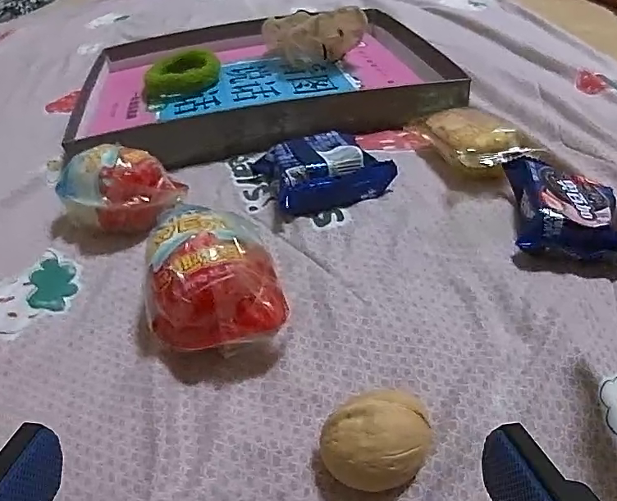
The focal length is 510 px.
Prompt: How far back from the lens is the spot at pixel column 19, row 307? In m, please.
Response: ~0.222m

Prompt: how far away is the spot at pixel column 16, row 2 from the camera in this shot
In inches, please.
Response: ~40.6in

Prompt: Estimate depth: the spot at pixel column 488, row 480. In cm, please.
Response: ~10.4cm

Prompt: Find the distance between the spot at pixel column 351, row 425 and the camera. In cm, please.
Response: ~14.1cm

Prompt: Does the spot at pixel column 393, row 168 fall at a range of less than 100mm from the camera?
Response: no

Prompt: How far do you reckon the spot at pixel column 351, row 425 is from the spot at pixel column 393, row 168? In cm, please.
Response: ~16.8cm

